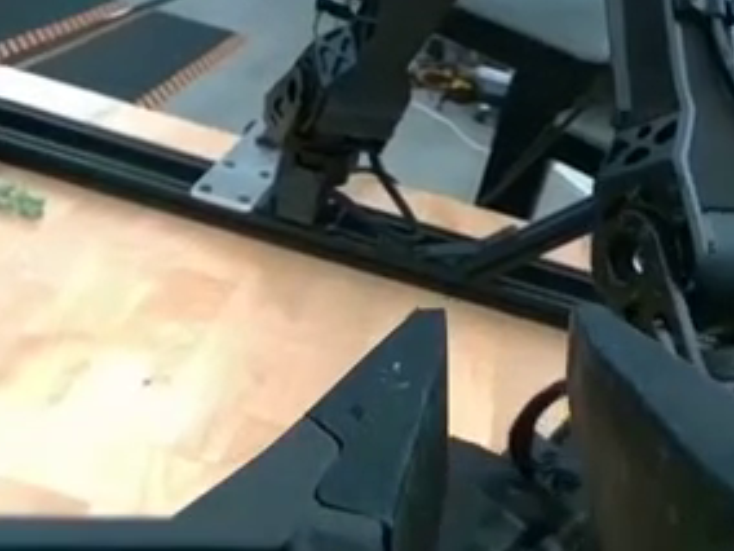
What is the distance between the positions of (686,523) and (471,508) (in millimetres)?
212

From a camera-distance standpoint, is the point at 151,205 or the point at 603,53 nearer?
the point at 151,205

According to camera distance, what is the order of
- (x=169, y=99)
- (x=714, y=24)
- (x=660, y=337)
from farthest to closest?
(x=169, y=99)
(x=714, y=24)
(x=660, y=337)

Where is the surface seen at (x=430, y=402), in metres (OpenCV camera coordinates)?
(0.006, 0.012, 0.081)

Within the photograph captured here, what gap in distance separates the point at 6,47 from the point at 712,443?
10.797ft

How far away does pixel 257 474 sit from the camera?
67 millimetres

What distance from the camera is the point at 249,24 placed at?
3871 mm

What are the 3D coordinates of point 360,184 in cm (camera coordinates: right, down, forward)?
(-0.5, -8.3, 76.5)

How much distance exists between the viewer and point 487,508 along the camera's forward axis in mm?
270

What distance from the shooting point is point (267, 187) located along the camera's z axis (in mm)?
679

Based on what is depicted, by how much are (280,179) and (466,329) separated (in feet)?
0.599

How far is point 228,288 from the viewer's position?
0.587 m

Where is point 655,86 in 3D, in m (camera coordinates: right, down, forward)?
(0.109, -0.071, 0.305)

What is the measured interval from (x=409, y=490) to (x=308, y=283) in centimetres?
54.9

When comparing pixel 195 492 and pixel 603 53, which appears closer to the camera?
pixel 195 492

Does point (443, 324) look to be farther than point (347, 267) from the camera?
No

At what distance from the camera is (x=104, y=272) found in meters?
0.570

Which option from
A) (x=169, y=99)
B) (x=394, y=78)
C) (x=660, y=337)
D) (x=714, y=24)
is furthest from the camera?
(x=169, y=99)

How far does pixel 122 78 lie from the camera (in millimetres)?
2961

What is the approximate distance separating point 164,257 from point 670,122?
398 mm

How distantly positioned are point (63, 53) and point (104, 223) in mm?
2702

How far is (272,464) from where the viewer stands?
0.068 meters

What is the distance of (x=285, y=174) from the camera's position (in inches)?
25.26
